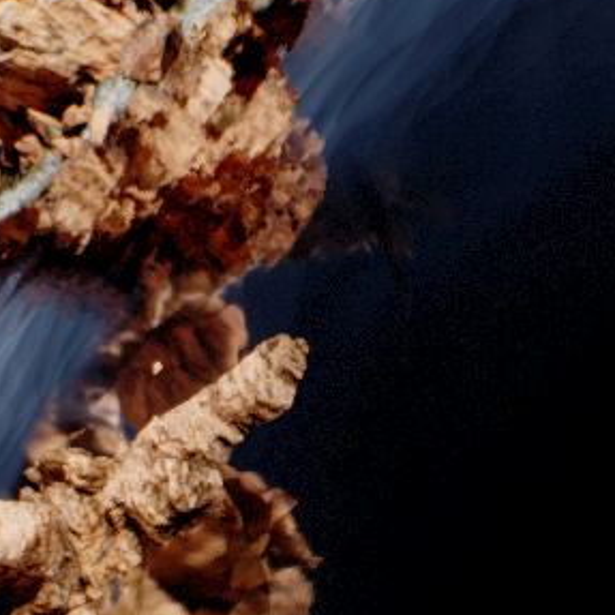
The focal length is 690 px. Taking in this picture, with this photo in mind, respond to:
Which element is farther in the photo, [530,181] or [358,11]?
[358,11]

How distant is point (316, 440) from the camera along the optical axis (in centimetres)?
1318

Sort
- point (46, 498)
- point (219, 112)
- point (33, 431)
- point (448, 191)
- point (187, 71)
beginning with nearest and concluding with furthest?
point (448, 191) → point (46, 498) → point (33, 431) → point (219, 112) → point (187, 71)

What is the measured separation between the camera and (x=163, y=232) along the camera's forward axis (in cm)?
2703

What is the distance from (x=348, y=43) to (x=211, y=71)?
40.7 ft

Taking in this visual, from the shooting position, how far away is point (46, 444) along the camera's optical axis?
23.3 metres

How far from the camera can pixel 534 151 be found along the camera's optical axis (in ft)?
45.1

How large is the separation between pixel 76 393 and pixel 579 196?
1780 centimetres

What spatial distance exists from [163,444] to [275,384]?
3063 mm

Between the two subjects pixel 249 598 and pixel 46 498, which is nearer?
pixel 249 598

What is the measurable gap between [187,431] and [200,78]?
24.4 metres

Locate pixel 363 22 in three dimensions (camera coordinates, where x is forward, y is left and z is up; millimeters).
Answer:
(24753, -2090, 8986)

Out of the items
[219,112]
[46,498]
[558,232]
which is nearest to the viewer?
[558,232]

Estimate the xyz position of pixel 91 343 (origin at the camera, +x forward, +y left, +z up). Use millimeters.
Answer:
(25747, 7286, -1536)

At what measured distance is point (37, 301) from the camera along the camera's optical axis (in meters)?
34.1

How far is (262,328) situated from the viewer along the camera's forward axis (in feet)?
57.2

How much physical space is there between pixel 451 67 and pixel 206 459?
11.3 metres

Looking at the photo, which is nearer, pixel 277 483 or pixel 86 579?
pixel 277 483

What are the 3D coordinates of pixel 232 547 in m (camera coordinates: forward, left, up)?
(13.09, 1.44, -4.67)

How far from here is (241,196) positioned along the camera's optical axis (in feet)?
77.7

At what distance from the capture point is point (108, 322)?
84.5 feet

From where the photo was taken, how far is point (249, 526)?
43.0 ft

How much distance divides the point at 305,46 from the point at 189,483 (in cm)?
1853
